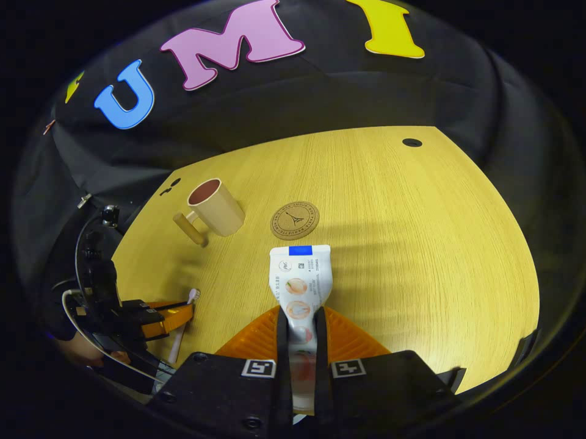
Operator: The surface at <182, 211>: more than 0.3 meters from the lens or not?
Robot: yes
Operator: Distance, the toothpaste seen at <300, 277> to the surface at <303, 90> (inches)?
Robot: 21.6 inches
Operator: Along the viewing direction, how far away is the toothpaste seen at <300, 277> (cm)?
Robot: 12.9 centimeters
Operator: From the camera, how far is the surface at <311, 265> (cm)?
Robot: 13.3 centimeters
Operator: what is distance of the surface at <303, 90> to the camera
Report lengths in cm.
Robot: 43.6 centimeters
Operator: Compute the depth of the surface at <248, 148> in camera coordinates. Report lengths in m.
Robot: 0.664 meters
